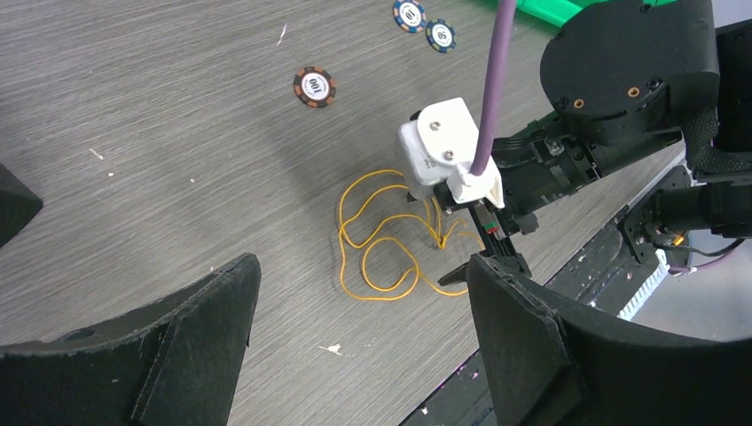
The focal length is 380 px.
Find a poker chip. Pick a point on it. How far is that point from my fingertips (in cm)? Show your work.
Where the fingertips would meet: at (367, 261), depth ~ 14.9 cm
Poker chip: at (314, 84), depth ~ 36.3 cm
Forward = object depth - fingertip depth = 36.3 - 14.9 = 21.4 cm
Right of the fingertips ~ -5.5 cm
Down from the fingertips ~ -14.1 cm
Distance = sqrt(forward**2 + right**2 + down**2) = sqrt(21.4**2 + (-5.5)**2 + (-14.1)**2) = 26.2 cm
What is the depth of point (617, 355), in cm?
6.1
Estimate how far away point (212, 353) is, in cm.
10.1
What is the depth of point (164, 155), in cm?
30.4
